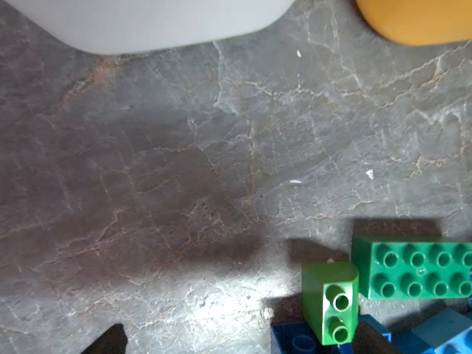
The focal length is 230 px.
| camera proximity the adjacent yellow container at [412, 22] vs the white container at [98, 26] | the white container |
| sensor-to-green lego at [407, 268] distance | 13 cm |
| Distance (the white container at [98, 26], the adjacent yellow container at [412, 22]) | 14 cm |
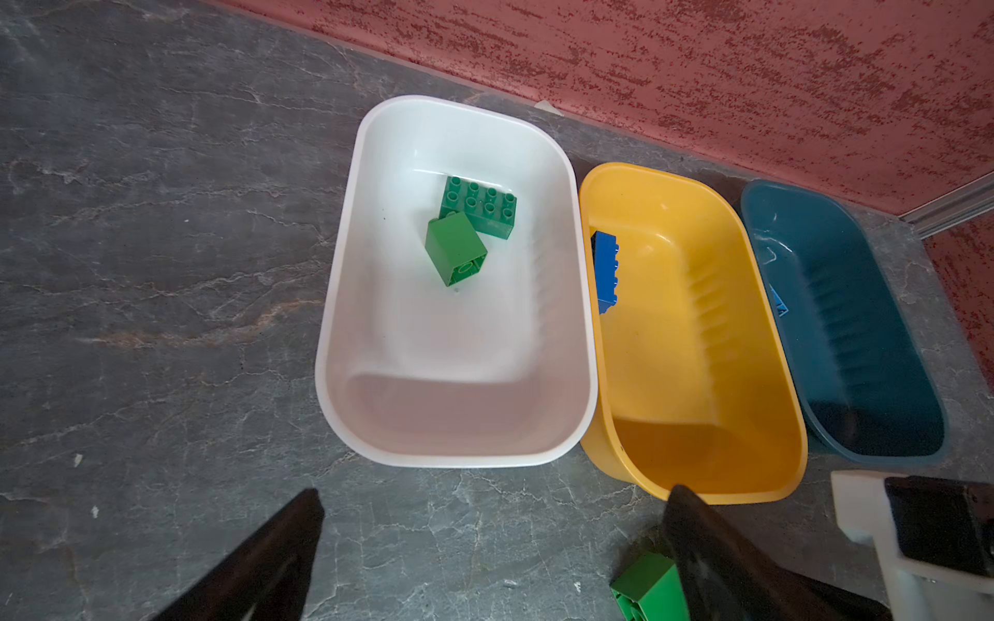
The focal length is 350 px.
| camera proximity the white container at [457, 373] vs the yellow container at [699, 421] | the white container |
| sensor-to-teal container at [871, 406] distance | 33 cm |
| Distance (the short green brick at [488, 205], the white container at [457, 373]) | 13 cm |
